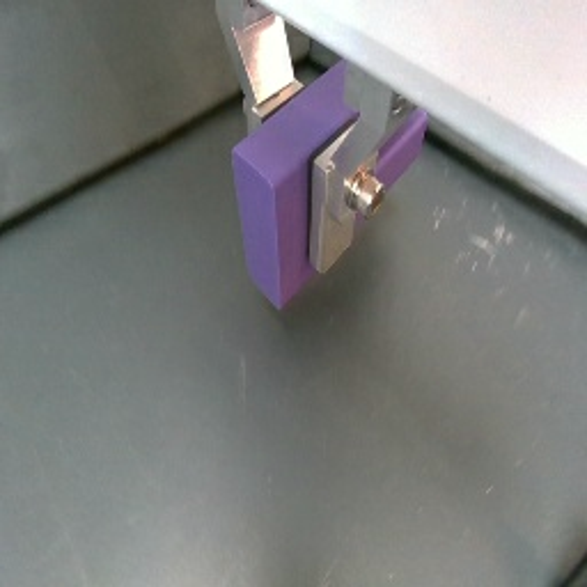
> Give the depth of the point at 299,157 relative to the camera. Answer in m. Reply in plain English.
From the look of it, the point at 299,157 is 0.113 m from the camera.
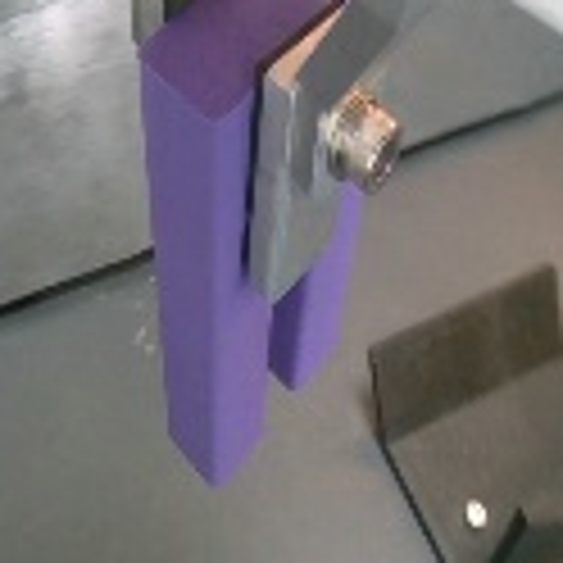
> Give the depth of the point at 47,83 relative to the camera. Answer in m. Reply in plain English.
From the look of it, the point at 47,83 is 0.409 m from the camera.
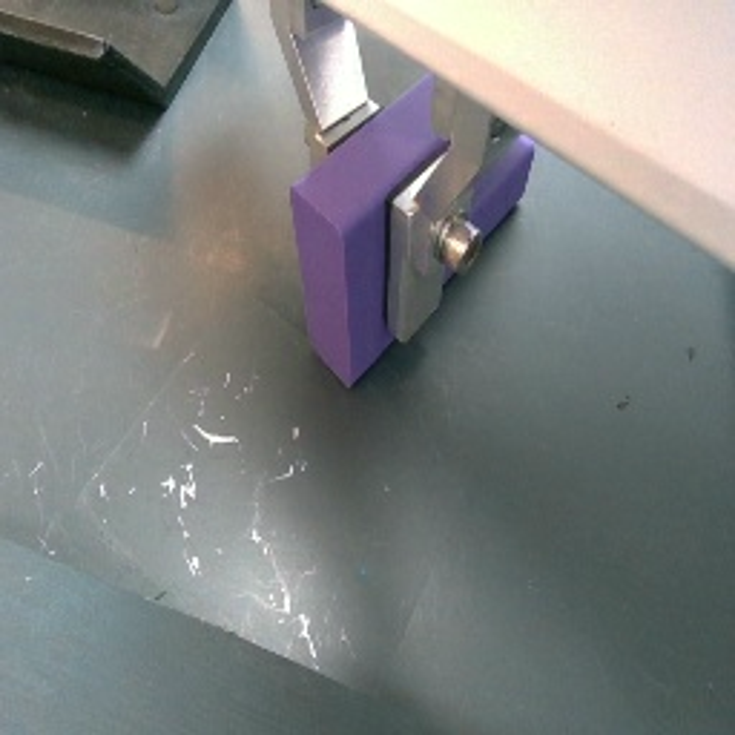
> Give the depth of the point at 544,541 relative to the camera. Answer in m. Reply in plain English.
From the look of it, the point at 544,541 is 0.133 m from the camera.
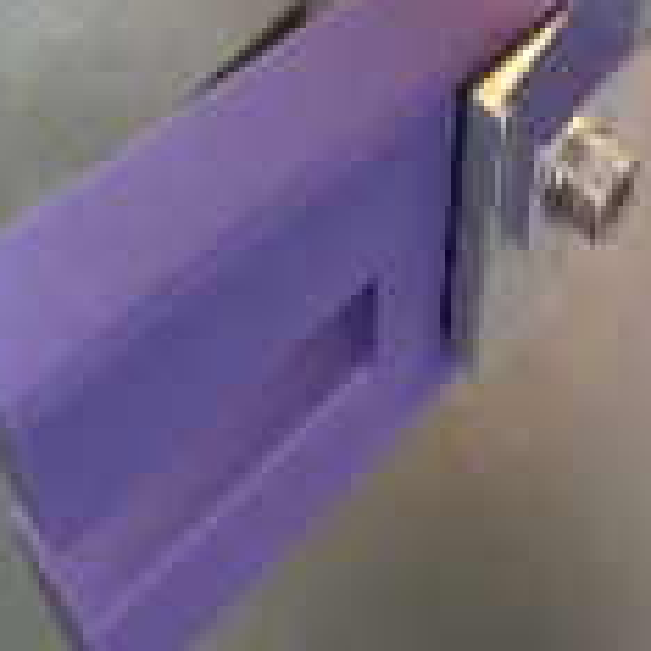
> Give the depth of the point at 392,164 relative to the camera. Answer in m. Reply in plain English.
From the look of it, the point at 392,164 is 0.119 m from the camera.
